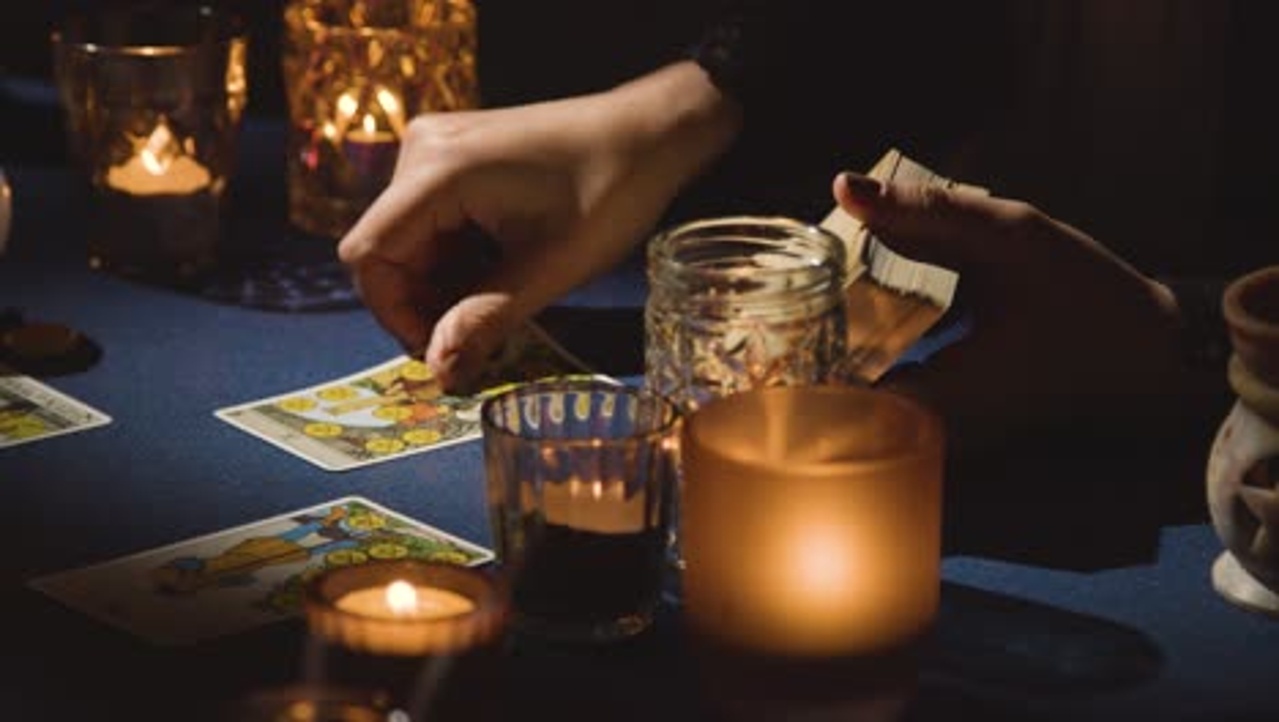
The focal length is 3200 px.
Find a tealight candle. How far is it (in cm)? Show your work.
Pixel: (405, 608)
Edge pixels: (307, 605), (504, 611)
Apparent span = √((504 - 307)² + (611 - 605)²) = 197 px
Actual span ≈ 5.1 cm
Depth = focal length · actual span / apparent span = 3200 · 5.1 / 197 = 82.8 cm
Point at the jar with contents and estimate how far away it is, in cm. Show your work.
Pixel: (739, 315)
Edge pixels: (665, 594), (788, 220)
Apparent span = √((788 - 665)² + (594 - 220)²) = 394 px
Actual span ≈ 11.9 cm
Depth = focal length · actual span / apparent span = 3200 · 11.9 / 394 = 96.6 cm
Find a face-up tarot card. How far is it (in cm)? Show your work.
Pixel: (244, 570)
Edge pixels: (36, 586), (490, 553)
Apparent span = √((490 - 36)² + (586 - 553)²) = 455 px
Actual span ≈ 13.3 cm
Depth = focal length · actual span / apparent span = 3200 · 13.3 / 455 = 93.5 cm
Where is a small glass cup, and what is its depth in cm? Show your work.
Pixel: (580, 504)
Edge pixels: (575, 381), (588, 641)
Apparent span = √((588 - 575)² + (641 - 381)²) = 260 px
Actual span ≈ 7.3 cm
Depth = focal length · actual span / apparent span = 3200 · 7.3 / 260 = 89.8 cm
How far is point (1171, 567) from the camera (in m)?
0.95
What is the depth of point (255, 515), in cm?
98.4
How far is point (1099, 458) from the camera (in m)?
1.02
